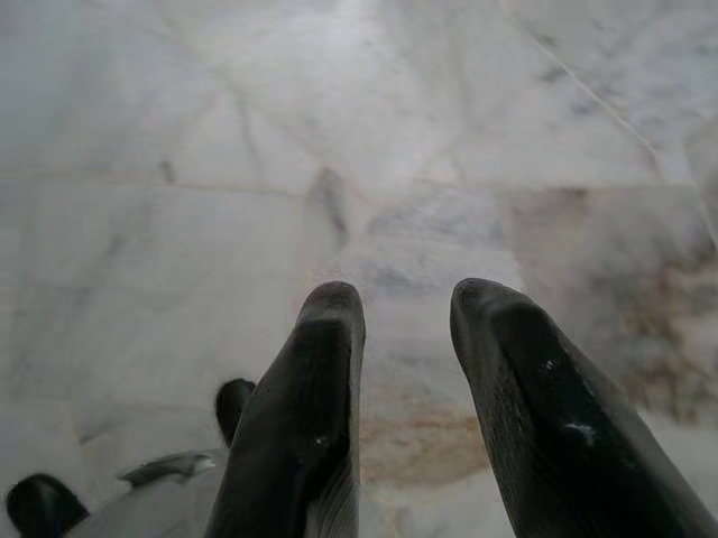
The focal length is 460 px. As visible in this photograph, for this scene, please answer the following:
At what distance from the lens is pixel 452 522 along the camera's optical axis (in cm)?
64.3

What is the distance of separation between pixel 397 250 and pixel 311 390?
61.7 cm

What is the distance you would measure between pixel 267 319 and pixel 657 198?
2.113ft

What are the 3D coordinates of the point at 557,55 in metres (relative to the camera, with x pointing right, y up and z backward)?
(0.322, 0.344, -0.743)

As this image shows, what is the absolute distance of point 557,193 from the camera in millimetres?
705

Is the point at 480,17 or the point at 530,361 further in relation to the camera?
the point at 480,17

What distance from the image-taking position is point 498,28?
732 mm

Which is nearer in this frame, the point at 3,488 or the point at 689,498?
the point at 689,498

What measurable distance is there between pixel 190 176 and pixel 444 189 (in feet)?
1.243

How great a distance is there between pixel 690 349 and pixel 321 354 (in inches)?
32.25

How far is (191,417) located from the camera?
62.3cm

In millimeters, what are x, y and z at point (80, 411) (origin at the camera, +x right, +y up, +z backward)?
(-383, -201, -615)

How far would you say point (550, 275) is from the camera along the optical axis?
0.689 meters

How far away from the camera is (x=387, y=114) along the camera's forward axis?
0.696m

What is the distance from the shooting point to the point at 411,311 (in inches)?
26.23

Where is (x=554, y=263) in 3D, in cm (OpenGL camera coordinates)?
(29.6, 0.1, -69.1)

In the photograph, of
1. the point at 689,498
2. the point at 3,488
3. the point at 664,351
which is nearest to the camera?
the point at 689,498

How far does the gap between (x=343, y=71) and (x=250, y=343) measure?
1.425 feet

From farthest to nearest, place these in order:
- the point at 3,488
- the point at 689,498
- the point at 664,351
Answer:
the point at 664,351 → the point at 3,488 → the point at 689,498

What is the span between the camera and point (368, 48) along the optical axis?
706mm

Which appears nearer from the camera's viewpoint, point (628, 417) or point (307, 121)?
point (628, 417)

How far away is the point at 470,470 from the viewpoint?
2.141 feet

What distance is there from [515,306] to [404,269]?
0.597 m
